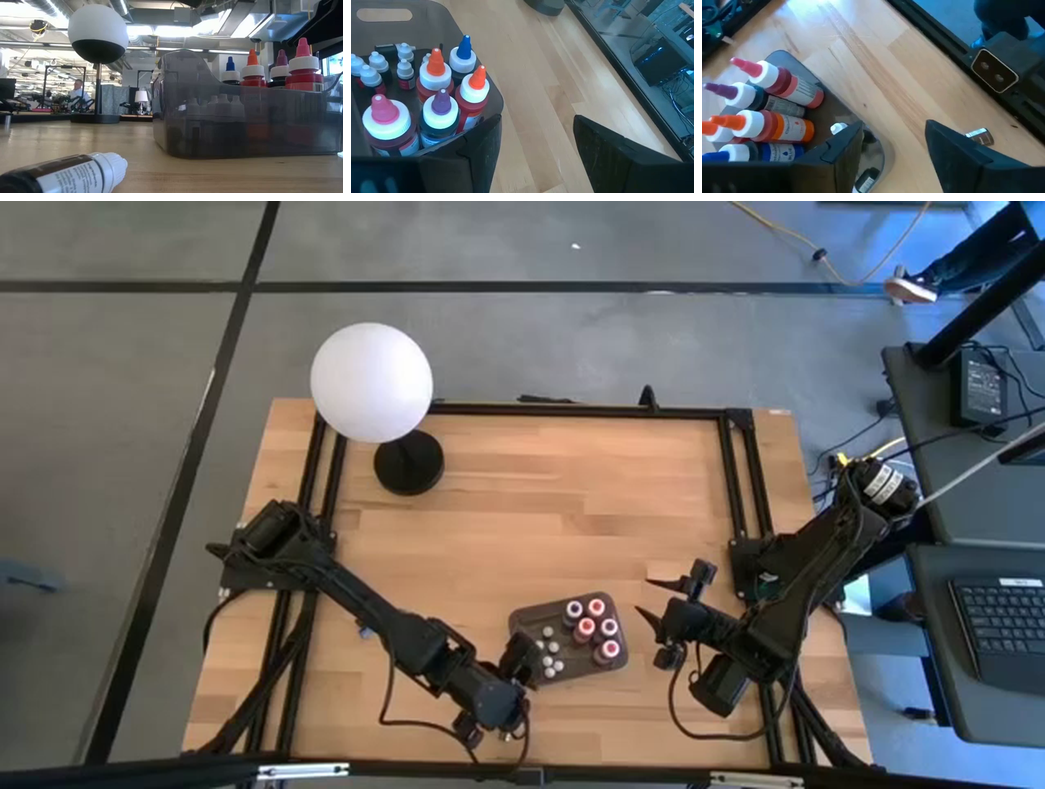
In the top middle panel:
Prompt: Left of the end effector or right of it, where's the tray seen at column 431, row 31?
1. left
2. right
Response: 1.

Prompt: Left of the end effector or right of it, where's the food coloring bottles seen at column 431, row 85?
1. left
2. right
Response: 1.

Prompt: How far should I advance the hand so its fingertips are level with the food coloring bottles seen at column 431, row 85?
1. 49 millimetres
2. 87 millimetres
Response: 1.

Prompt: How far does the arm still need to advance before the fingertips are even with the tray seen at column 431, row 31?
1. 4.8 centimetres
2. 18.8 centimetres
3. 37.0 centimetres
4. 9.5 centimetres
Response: 2.

